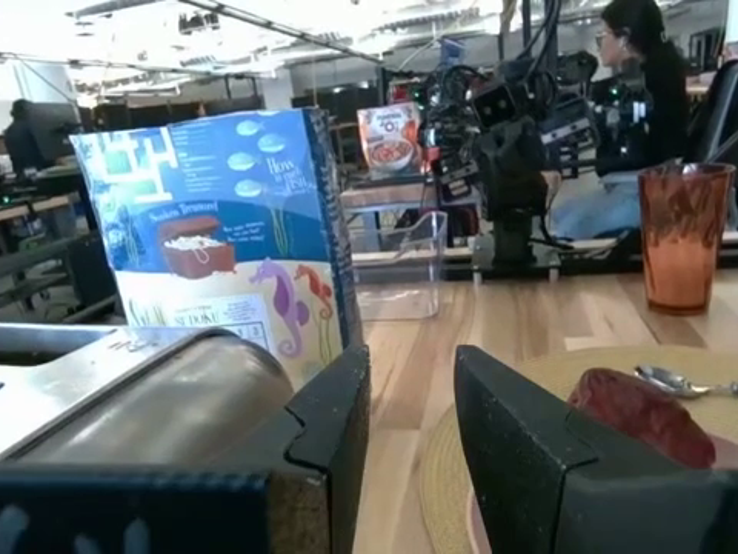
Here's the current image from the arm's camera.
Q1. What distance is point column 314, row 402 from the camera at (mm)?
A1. approx. 76 millimeters

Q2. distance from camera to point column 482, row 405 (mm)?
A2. approx. 85 millimeters

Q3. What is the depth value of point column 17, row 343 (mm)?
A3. approx. 217 millimeters

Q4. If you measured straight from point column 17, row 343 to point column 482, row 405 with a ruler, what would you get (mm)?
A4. approx. 219 millimeters

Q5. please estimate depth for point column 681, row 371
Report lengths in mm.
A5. approx. 450 millimeters

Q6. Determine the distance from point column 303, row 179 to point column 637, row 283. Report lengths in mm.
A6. approx. 530 millimeters

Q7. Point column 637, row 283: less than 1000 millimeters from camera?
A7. yes

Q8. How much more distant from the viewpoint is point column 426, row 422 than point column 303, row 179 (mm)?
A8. approx. 79 millimeters

